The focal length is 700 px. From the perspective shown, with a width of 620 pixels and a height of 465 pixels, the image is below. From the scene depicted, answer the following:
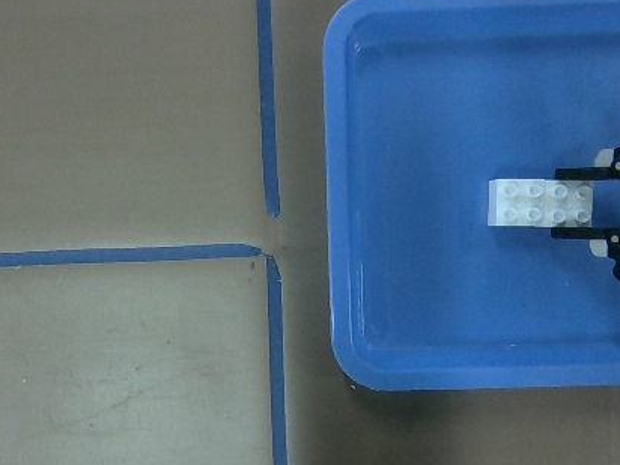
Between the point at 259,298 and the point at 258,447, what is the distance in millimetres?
109

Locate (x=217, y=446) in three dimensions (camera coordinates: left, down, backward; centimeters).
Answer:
(6.7, 15.6, -49.8)

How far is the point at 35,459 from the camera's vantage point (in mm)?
493

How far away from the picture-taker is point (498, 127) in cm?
50.7

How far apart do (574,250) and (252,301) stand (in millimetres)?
231

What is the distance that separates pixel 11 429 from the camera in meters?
0.492

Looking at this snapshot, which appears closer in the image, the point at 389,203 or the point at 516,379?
the point at 516,379

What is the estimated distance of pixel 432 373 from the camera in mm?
472

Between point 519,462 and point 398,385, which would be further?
point 519,462

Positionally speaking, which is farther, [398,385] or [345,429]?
[345,429]

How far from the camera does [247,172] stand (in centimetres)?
50.1

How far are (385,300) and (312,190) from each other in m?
0.095

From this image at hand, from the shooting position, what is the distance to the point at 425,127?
505 millimetres

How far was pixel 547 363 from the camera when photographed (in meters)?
0.480

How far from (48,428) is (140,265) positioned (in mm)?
139

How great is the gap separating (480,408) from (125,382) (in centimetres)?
25.8

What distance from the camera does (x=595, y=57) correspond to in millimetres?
509

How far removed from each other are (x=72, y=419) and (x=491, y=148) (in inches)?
14.16

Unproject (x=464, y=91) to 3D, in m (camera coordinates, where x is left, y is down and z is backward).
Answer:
(-0.108, -0.099, -0.506)

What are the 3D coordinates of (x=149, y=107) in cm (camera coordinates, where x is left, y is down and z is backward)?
(11.5, -9.0, -50.0)

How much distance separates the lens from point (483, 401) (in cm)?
50.5
